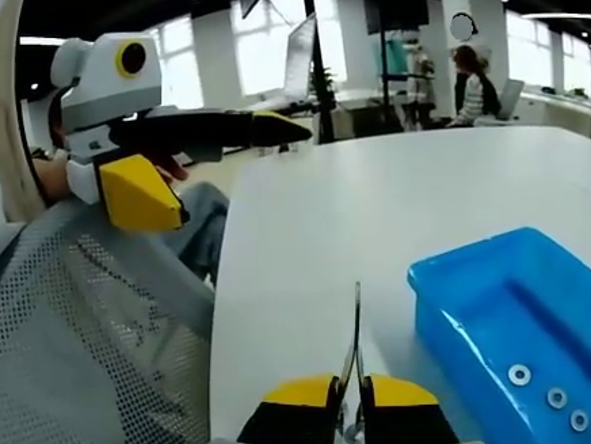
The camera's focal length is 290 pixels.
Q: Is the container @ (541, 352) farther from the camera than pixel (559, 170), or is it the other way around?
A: pixel (559, 170)
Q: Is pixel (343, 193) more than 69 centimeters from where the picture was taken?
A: no
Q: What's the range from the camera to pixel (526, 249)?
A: roughly 16.5 centimeters
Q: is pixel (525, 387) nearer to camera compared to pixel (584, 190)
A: yes
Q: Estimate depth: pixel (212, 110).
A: roughly 20.1 centimeters
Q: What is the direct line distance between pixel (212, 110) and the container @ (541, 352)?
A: roughly 29.4 centimeters
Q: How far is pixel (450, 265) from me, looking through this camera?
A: roughly 16.5 centimeters
